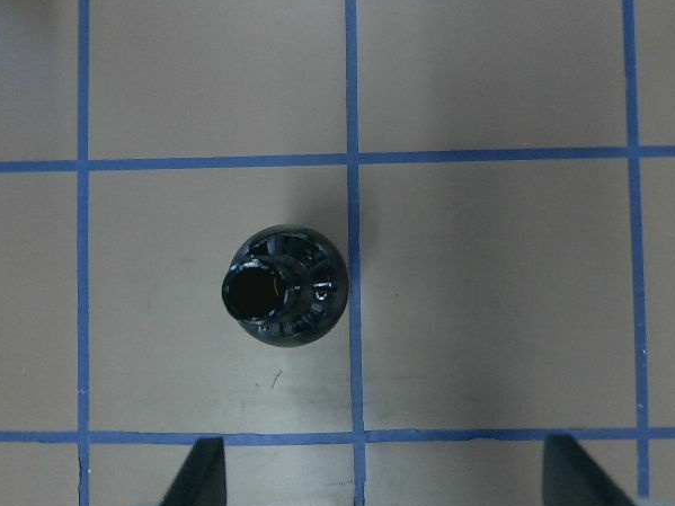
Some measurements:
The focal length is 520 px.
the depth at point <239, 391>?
17.8 inches.
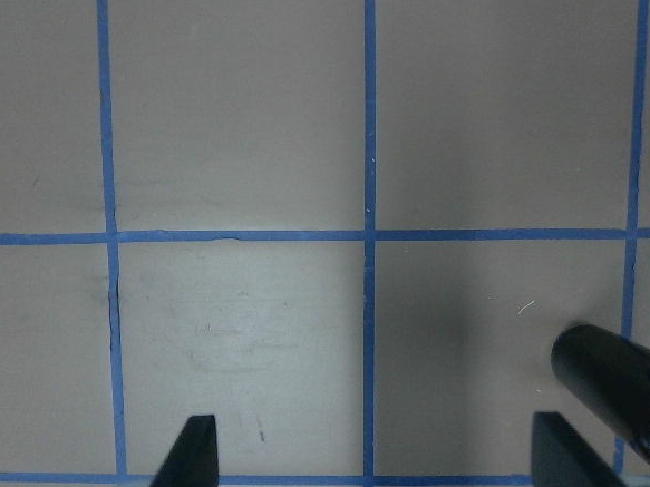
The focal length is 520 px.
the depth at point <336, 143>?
18.4 inches.
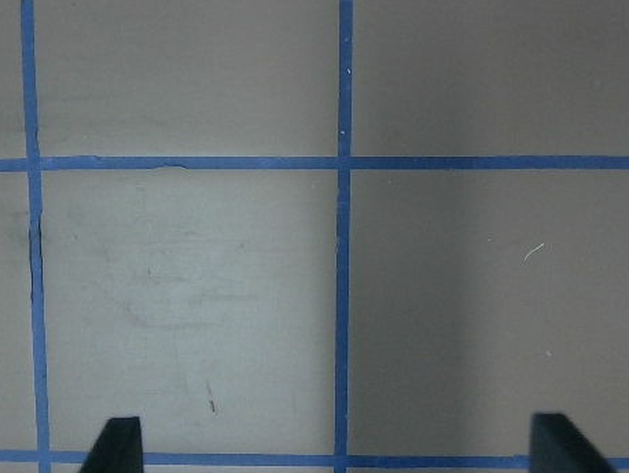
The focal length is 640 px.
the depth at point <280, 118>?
18.8 inches.
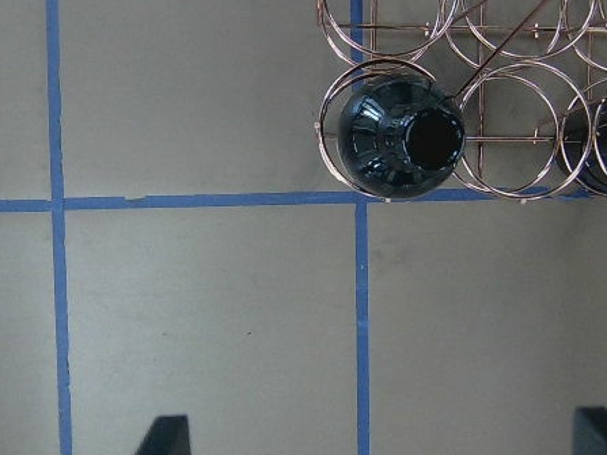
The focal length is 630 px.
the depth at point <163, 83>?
19.8 inches.
